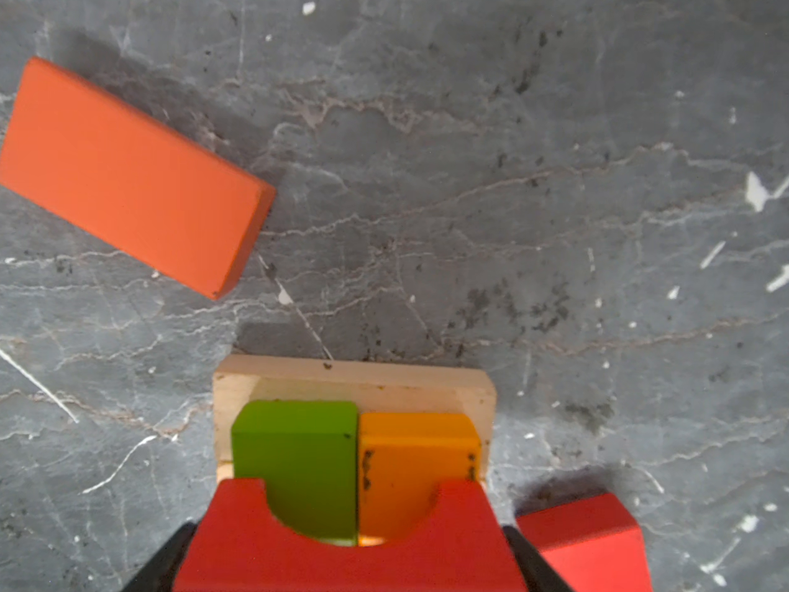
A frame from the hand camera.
The gripper is over the red cube @ (592, 551) and must go to the green bar @ (296, 454). Which way across the image should it move, left or right? left
If the wrist camera rolled 180 degrees about its lens axis, on which side of the green bar @ (296, 454) would the red-orange bar @ (130, 176) appear, left or right? right
If this scene were split into depth-ordered layers for compositing, would the layer for the red arch sit below the layer for the red-orange bar @ (130, 176)? no
Suppose both were swapped for identical balls at the same spots. Which ball would appear tinier, the red-orange bar @ (130, 176) or the red arch? the red-orange bar
Viewed from the camera, which direction does the orange bar @ (416, 454) move if it trades places with the red-orange bar @ (130, 176): right or left? left
Moving the red cube @ (592, 551) only sideways to close the gap with the red arch, does it go left or right? left
